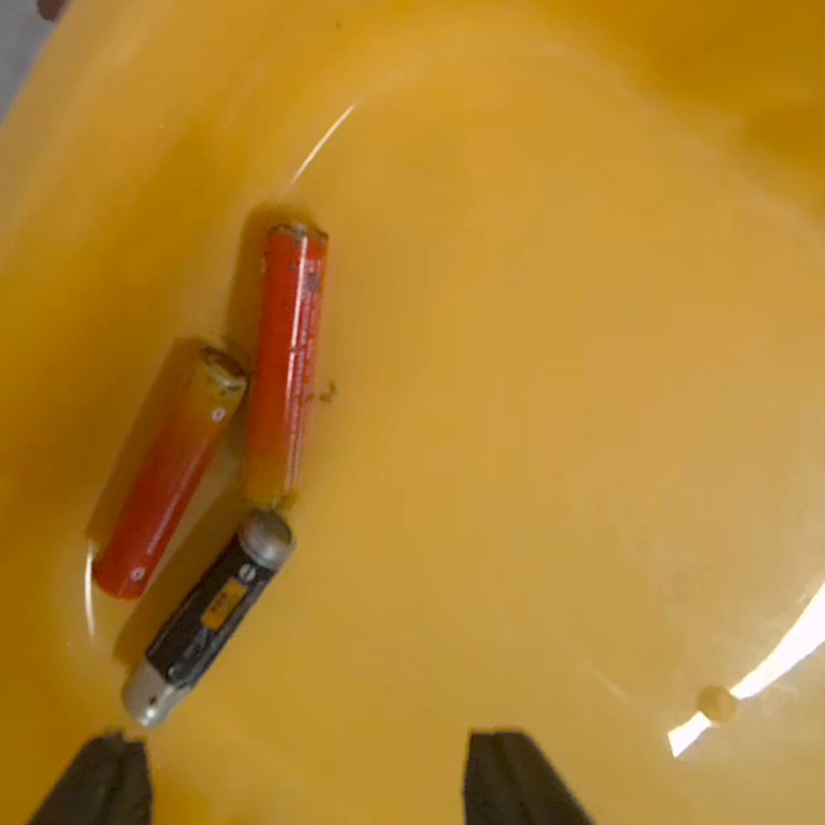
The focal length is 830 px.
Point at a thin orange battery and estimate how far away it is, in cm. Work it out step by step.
Position in the image: (192, 431)
Opposite edges: (112, 594), (228, 356)
Size in pixels = √((228 − 112)² + (594 − 356)²) = 265 px
Actual size ≈ 4.5 cm
Depth = focal length × actual size ÷ size in pixels = 830 × 4.5 ÷ 265 = 14.1 cm
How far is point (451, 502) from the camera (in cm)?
13.7
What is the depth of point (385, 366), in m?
0.14
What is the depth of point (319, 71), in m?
0.12
